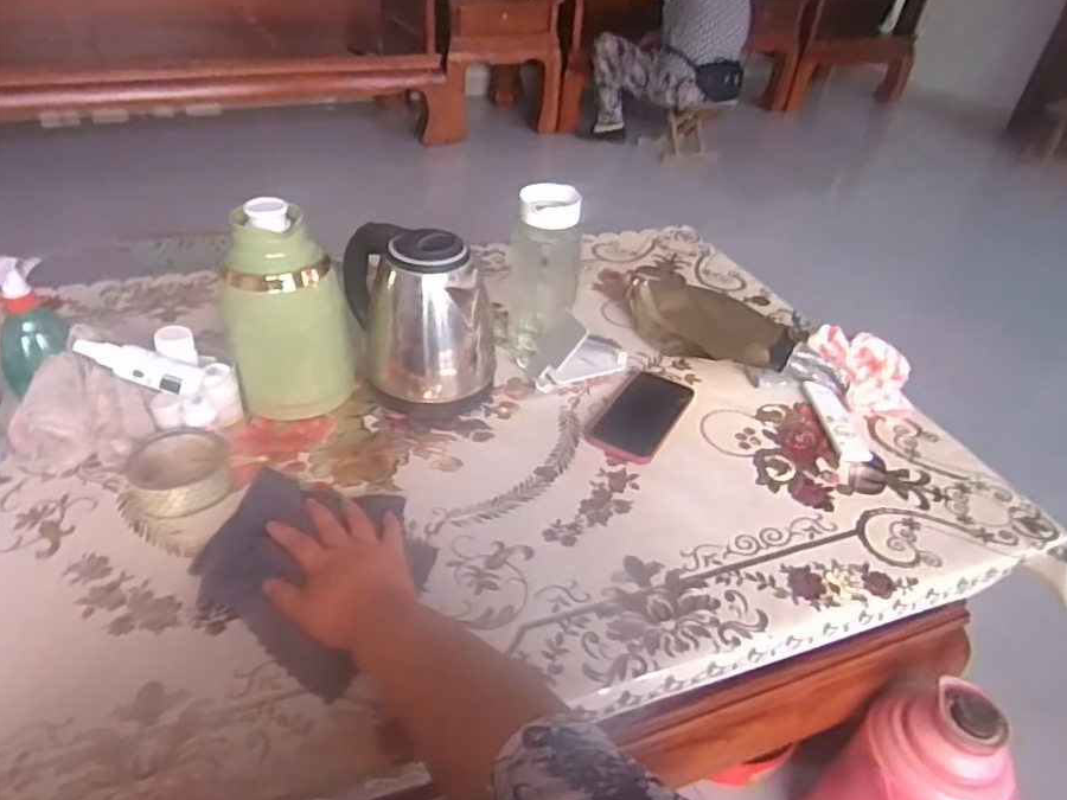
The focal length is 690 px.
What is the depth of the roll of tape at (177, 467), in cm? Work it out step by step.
Endpoints: (122, 472), (231, 472)
Real size ~ 10.8 cm
Apparent size = 231 - 122 = 109 px
Depth = focal length * real size / apparent size = 690 * 10.8 / 109 = 68.4 cm
